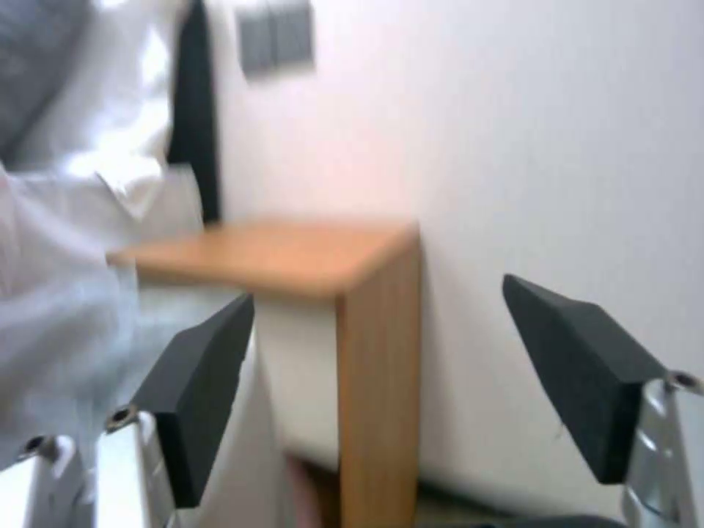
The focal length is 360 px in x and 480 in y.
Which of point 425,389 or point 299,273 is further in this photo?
point 425,389

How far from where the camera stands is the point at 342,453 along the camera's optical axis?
417 mm

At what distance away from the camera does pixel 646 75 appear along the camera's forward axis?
0.49 meters

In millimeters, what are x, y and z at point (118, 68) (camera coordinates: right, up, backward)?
(-441, 276, -663)

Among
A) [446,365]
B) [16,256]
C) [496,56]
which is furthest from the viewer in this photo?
[446,365]

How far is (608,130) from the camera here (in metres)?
0.52

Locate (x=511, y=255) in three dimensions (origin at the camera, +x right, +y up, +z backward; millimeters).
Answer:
(272, 11, -608)

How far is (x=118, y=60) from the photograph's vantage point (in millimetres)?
663

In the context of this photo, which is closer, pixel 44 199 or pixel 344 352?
pixel 344 352

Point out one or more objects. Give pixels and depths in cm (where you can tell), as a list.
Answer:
- pale wall (550, 147): 55.6 cm
- table (294, 252): 50.1 cm
- garbage bag (66, 323)

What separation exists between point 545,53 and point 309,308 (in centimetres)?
46.3

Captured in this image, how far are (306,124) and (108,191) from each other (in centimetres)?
36.4

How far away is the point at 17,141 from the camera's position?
0.60 m

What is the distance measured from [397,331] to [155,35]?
2.108ft

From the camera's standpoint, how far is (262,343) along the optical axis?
0.43m

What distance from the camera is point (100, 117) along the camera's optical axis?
0.65m

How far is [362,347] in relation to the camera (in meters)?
0.42

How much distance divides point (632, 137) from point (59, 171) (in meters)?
0.91
